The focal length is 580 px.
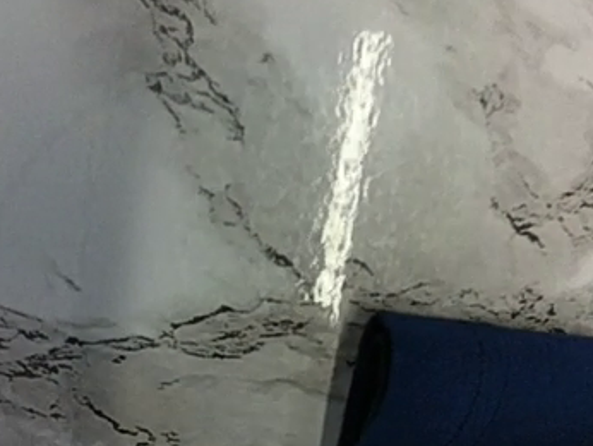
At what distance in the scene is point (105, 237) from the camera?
11.0 cm

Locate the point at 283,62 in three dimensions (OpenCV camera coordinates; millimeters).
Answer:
(-3, -32, 112)

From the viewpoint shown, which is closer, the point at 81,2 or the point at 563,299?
the point at 81,2

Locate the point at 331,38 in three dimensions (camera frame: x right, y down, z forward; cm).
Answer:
(0.7, -3.7, 11.3)

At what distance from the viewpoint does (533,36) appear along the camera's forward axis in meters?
0.12

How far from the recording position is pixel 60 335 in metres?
0.11

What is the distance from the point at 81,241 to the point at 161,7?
0.158 ft

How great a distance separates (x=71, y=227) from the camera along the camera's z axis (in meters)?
0.11

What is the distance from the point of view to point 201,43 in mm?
109

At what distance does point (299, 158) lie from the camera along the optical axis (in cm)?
11.4

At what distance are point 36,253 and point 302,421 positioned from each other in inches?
2.57

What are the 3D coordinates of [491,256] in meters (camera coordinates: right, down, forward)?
(0.043, 0.007, 0.123)

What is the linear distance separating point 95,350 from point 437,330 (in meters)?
0.07

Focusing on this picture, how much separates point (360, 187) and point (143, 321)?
52 mm

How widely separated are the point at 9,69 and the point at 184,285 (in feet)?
0.18

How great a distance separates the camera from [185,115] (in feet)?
0.36

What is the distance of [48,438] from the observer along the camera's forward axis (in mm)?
111

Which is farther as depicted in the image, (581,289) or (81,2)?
(581,289)

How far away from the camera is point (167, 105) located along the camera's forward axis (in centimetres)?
10.9

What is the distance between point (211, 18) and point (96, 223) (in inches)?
1.81
